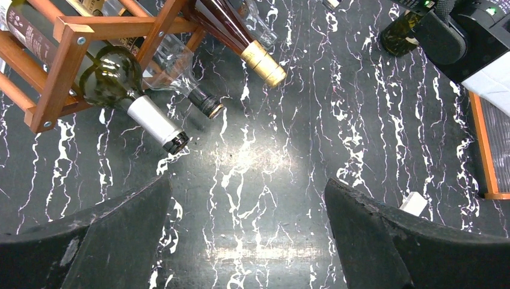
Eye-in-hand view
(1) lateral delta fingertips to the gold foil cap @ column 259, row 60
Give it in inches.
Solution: right by 0.6 in
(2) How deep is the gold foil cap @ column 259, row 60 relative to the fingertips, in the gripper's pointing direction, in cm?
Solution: around 22.1 cm
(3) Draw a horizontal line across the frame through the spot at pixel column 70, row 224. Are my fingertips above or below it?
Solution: above
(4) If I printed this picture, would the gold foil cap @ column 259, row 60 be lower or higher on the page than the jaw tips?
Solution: higher
